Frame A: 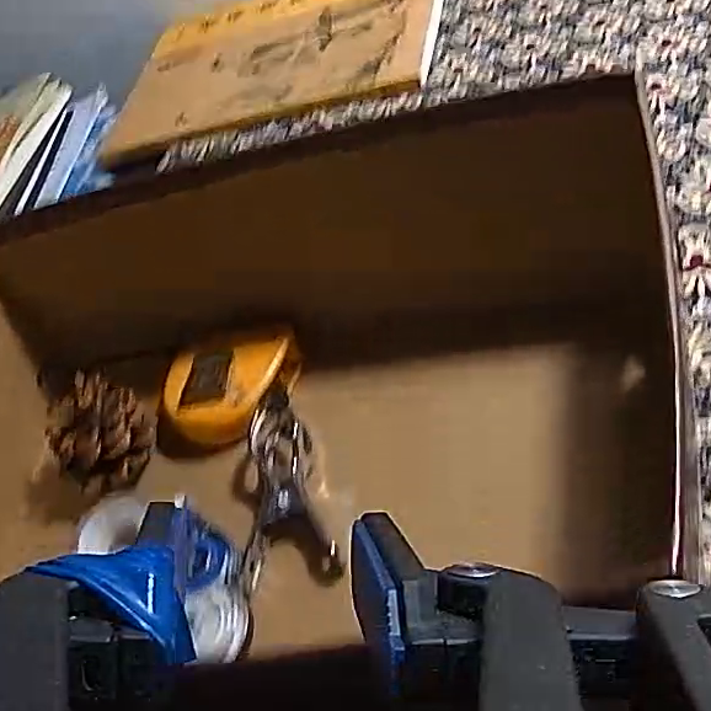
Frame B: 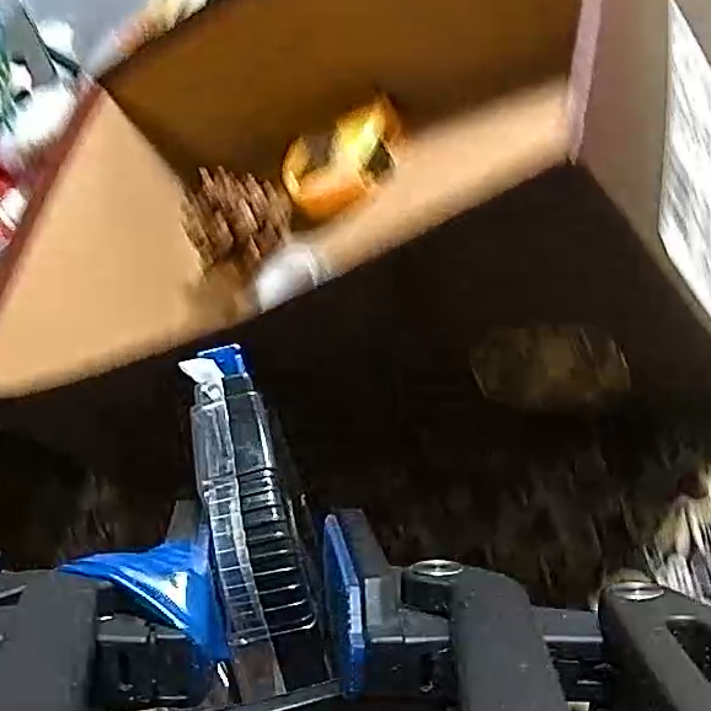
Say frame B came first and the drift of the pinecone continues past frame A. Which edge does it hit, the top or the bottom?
the bottom

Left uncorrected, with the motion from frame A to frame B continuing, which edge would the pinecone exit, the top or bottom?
top

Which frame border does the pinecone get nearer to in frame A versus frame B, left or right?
left

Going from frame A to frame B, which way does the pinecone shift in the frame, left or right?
right

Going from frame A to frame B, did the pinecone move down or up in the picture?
up

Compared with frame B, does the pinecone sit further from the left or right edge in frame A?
right

